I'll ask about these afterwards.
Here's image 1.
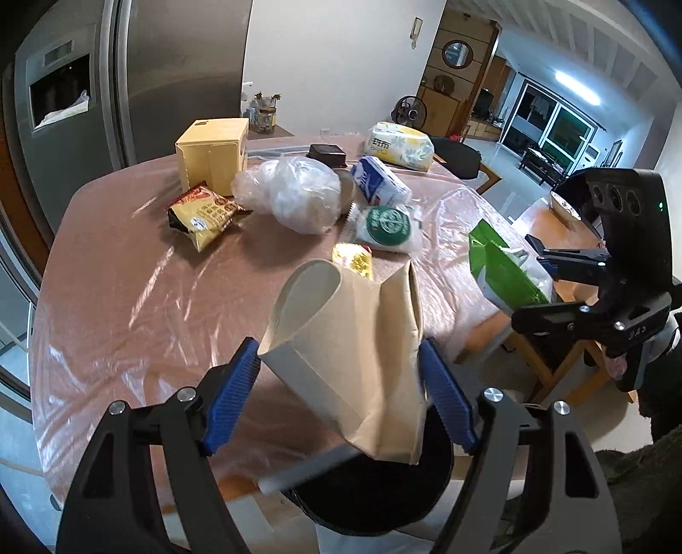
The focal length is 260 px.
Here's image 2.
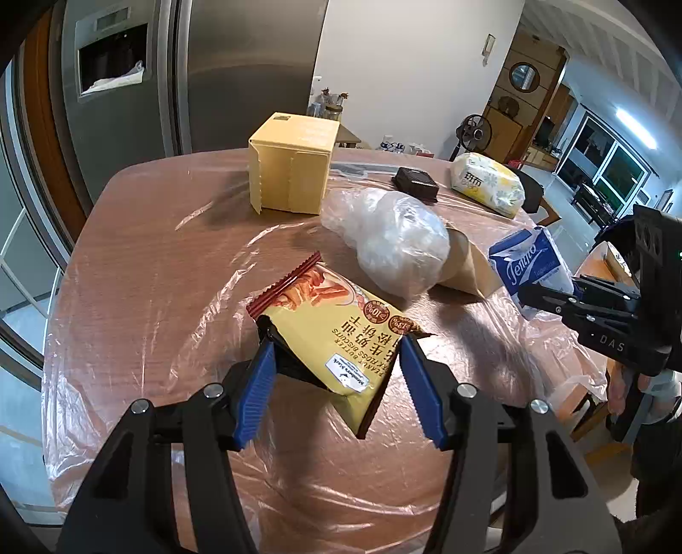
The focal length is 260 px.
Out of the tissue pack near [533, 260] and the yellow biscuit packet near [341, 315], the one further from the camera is the tissue pack.
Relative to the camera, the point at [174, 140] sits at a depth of 64.1 cm.
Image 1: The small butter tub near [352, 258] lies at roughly 23.4 cm from the camera.
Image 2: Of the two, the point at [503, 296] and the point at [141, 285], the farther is the point at [503, 296].
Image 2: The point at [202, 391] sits 7.3 cm from the camera.
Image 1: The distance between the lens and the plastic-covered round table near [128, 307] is 16.9 cm.
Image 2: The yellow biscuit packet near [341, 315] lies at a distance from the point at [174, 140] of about 87.6 cm.
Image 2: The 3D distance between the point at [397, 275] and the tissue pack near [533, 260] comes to 11.5 cm.
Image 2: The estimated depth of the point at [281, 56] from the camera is 59.6 cm.
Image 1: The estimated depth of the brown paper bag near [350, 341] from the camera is 9.5 cm.
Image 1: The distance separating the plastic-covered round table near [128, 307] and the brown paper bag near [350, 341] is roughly 19.7 cm.
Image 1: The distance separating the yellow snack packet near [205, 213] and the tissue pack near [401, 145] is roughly 34.7 cm.
